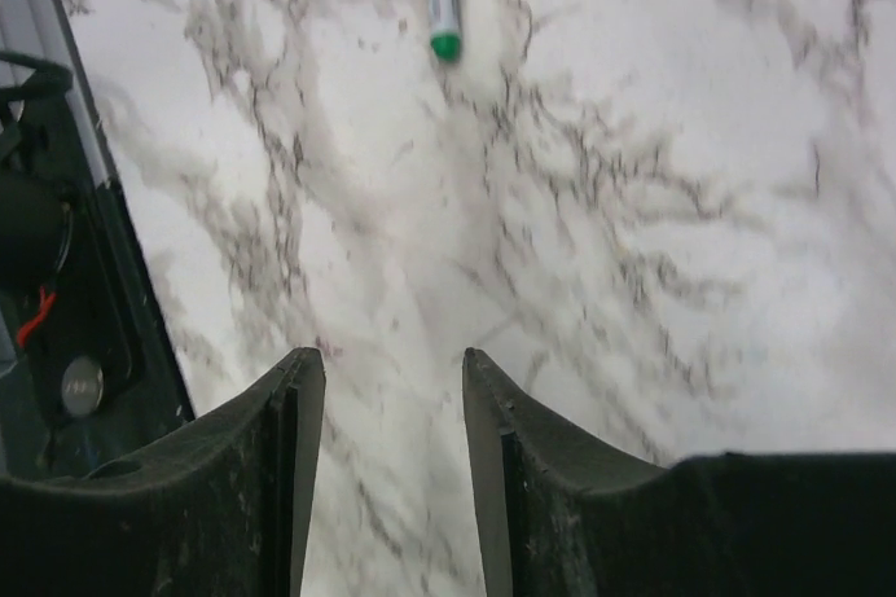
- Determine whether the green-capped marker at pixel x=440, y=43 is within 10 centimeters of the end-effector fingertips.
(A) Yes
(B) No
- (B) No
